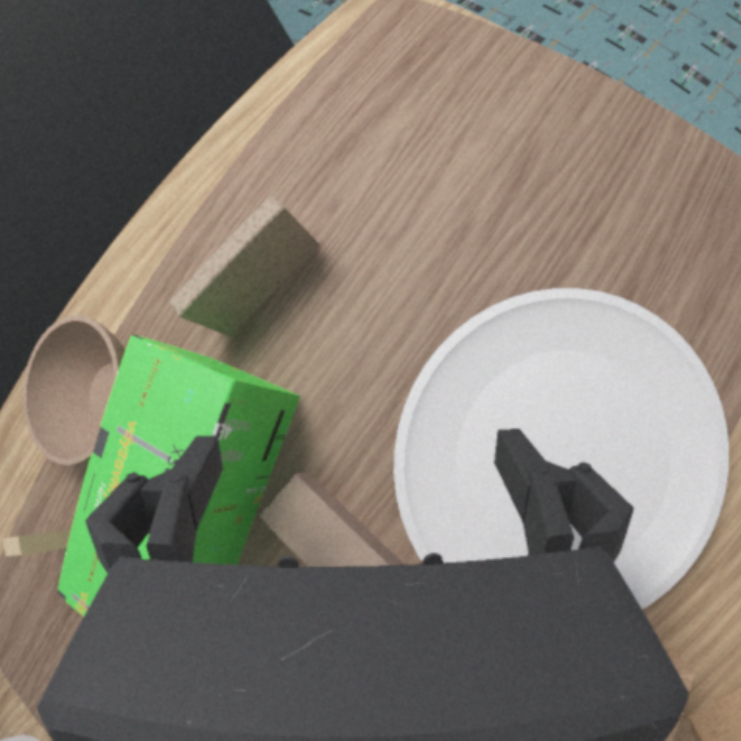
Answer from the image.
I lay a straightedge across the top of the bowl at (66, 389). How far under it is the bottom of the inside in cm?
4.0
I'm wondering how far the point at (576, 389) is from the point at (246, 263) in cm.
17.0
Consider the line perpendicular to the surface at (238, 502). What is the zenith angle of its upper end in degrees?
90
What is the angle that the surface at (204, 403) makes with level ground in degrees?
0
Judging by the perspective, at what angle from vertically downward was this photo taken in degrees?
16
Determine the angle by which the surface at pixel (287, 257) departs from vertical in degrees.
0
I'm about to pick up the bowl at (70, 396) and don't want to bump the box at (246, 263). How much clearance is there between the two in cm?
4.7
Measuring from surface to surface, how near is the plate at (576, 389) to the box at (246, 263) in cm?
8.9
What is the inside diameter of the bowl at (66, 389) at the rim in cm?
8.1
